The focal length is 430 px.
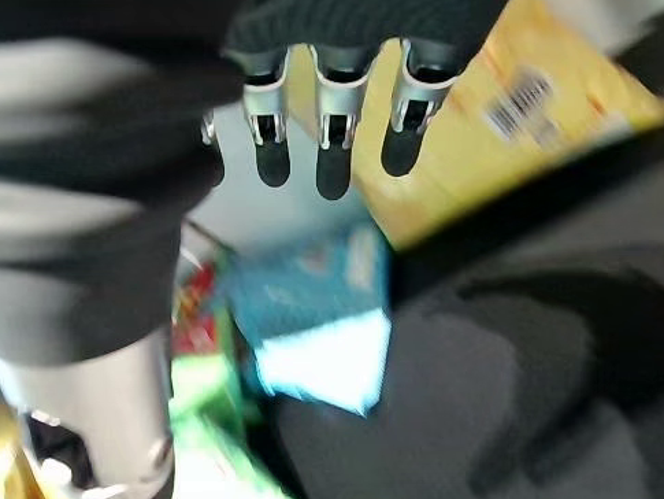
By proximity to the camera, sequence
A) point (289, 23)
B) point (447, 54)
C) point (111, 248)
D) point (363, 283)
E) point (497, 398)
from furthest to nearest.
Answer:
point (363, 283)
point (497, 398)
point (447, 54)
point (289, 23)
point (111, 248)

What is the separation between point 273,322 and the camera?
14.61 inches

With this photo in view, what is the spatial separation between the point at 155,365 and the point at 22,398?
0.073 ft

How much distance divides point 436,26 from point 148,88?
0.064 meters

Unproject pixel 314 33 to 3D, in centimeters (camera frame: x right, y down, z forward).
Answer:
(-0.4, -4.0, 8.4)

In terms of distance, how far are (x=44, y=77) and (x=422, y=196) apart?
31.3 cm

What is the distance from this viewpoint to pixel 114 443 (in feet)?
0.237

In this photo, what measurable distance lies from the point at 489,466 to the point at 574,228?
0.477 feet

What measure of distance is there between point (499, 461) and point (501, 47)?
0.237 metres

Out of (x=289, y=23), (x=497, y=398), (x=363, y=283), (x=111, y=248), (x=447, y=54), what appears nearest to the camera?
(x=111, y=248)

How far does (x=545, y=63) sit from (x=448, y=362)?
18.9 cm

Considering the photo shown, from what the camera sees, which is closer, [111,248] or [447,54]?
[111,248]

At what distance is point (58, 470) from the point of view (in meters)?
0.068

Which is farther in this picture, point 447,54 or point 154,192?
point 447,54

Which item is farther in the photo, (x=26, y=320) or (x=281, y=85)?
(x=281, y=85)

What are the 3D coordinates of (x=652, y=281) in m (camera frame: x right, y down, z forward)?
(0.157, 0.017, 0.239)

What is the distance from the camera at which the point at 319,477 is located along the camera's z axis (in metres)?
0.287

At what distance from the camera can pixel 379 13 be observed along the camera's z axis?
3.28 inches

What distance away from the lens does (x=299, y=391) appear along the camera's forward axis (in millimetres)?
331

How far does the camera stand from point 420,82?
0.440 ft

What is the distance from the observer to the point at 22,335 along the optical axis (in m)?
0.059

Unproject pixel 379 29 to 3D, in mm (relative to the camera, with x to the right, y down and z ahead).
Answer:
(9, -42, 88)

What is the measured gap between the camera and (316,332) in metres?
0.347
